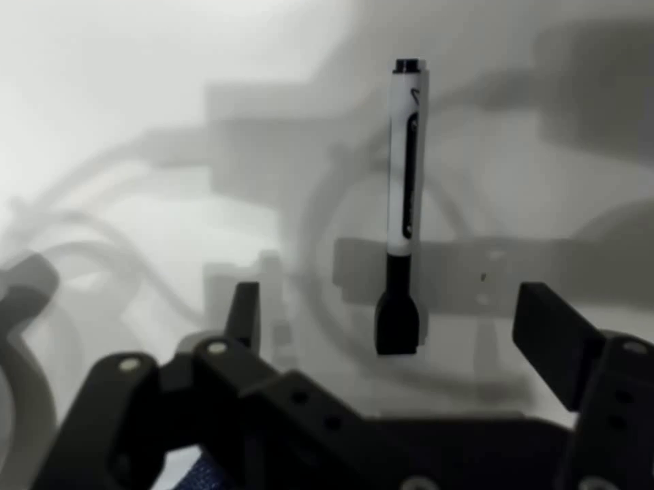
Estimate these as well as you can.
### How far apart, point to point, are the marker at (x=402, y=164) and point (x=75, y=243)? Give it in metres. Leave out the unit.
0.142

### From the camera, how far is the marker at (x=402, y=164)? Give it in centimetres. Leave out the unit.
20.7

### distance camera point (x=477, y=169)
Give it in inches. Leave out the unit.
8.3

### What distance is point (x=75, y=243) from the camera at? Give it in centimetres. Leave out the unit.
20.7

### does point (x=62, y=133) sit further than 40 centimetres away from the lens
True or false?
false

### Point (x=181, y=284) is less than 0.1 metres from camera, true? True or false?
false

